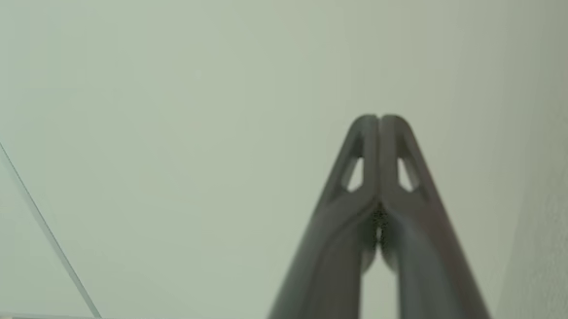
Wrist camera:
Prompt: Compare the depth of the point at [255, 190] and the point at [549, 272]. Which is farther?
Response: The point at [255, 190].

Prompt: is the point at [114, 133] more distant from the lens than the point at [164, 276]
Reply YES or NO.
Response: NO.

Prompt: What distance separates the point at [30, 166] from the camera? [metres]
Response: About 1.046 m.

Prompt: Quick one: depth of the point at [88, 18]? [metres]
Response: About 0.782 m.

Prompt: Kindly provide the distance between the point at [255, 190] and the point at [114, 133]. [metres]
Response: About 0.275 m.

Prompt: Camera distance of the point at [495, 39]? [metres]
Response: About 0.661 m.

